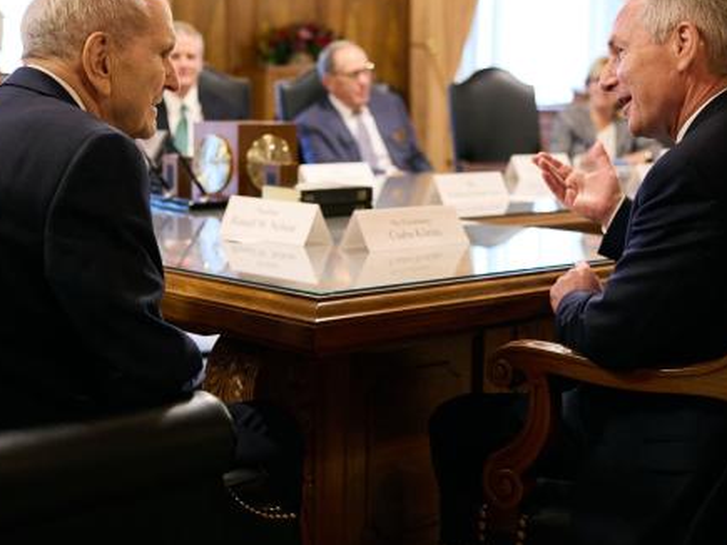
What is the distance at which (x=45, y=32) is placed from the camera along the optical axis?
72.8 inches

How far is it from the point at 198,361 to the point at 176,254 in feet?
2.61

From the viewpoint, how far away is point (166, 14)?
1.96 meters

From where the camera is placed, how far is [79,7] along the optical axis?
73.0 inches

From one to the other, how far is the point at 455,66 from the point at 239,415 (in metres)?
5.75

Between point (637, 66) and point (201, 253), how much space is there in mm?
976

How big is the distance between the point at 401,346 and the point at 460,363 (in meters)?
0.20

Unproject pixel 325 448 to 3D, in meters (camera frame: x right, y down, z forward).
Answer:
(-0.07, 0.32, 2.34)

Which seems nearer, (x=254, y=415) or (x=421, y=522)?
(x=254, y=415)

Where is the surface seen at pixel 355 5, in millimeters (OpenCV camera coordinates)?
(-49, -1549, 7317)

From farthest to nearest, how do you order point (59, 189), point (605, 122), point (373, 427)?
point (605, 122), point (373, 427), point (59, 189)

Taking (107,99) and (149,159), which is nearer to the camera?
(107,99)

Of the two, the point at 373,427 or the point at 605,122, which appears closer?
the point at 373,427

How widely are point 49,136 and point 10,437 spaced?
0.39 m

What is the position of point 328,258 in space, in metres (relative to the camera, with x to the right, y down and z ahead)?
(-0.07, -0.03, 2.47)

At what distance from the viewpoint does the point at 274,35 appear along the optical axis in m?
6.88

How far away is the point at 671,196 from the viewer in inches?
71.0

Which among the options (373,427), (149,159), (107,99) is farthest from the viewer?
(149,159)

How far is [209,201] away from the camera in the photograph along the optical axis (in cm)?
356

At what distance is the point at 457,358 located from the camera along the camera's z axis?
2583 millimetres

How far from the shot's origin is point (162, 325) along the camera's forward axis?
5.52ft

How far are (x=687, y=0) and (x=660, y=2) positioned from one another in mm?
43

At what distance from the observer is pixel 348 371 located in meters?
2.36
